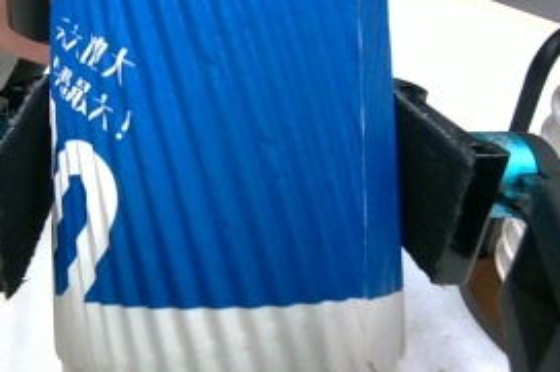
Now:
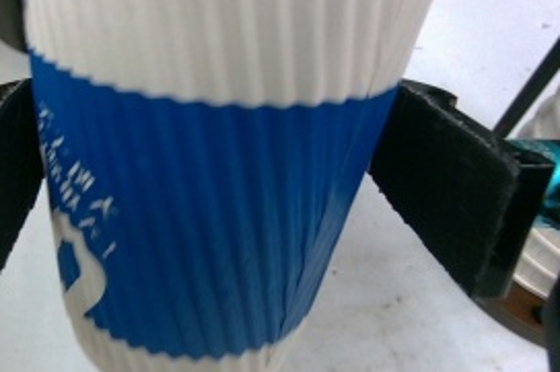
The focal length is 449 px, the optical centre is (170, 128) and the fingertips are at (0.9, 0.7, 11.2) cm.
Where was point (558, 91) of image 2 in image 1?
[542, 130]
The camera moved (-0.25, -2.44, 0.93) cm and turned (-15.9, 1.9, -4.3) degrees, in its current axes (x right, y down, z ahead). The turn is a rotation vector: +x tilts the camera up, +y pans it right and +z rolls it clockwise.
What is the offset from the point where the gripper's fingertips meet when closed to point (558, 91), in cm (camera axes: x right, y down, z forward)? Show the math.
Same point in image 1: (542, 130)
Lens distortion: small
Without the rotation = (542, 130) rotated by (15.9, -1.9, 4.3) degrees = (531, 32)
Parallax in y = 32 − 91 = -59 px
Pixels from centre = 32 − 128 = -96 px
Depth = (focal length × move down − pixels from centre × move ahead) ÷ parallax = (449 × (-2.44) − (-96) × 0.93) ÷ (-59) = (-1095.56 − (-89.28)) ÷ (-59) = -1006.28 ÷ (-59) = 17.1 cm
Right of the camera = (x − centre x) × depth ÷ focal length = (558 − 170) × 17.1 ÷ 449 = 14.8 cm
Down from the camera = (y − centre y) × depth ÷ focal length = (91 − 128) × 17.1 ÷ 449 = -1.4 cm
Offset = (right, down, depth) − fingertips = (14.8, -1.4, 17.1) − (0.9, 0.7, 11.2) = (13.9, -2.1, 5.9) cm
Between the fingers? no
